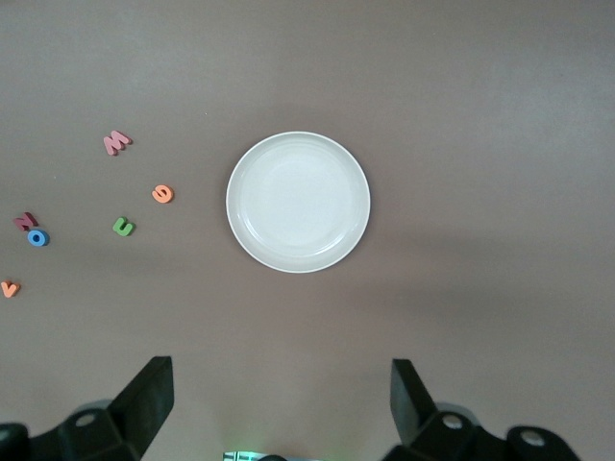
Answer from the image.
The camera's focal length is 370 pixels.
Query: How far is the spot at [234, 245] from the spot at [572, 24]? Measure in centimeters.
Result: 54.0 centimeters
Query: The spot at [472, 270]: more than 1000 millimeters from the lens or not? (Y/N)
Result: N
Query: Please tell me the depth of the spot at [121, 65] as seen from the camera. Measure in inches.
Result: 19.5 inches
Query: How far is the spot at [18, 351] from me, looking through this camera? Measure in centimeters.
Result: 60.7 centimeters
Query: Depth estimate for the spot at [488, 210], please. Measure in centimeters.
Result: 53.7 centimeters
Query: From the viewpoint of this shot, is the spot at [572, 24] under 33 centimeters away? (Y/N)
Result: N
